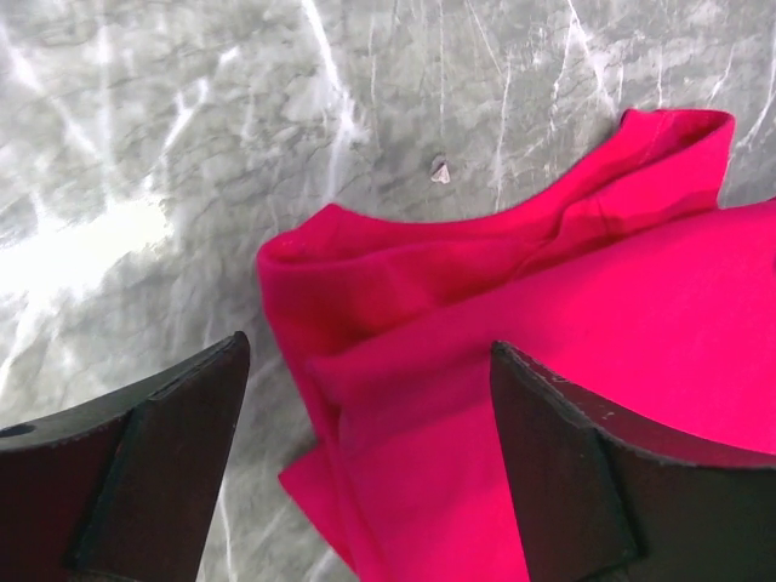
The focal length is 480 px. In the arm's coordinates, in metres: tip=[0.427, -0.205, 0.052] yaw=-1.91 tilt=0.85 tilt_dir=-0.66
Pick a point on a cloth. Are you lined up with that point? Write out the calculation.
Cloth: at (637, 287)
Spot straight below the gripper: (354, 342)
Gap right in the picture ≈ 0.111 m
Gap up in the picture ≈ 0.018 m
Picture right, in the arm's axes = (cos(yaw), sin(yaw)) = (cos(-1.91), sin(-1.91)) = (-0.333, -0.943)
Picture up, in the arm's axes = (-sin(yaw), cos(yaw)) = (0.943, -0.333)
Move = gap right × picture right + gap up × picture up = 0.111 × (-0.333, -0.943) + 0.018 × (0.943, -0.333) = (-0.020, -0.111) m
New position = tip + move = (0.427, -0.205) + (-0.020, -0.111) = (0.407, -0.316) m
Length of the move = √((-0.020)² + (-0.111)²) = 0.113 m
Lined up (within 0.02 m)? 0.113 ≥ 0.02, so no
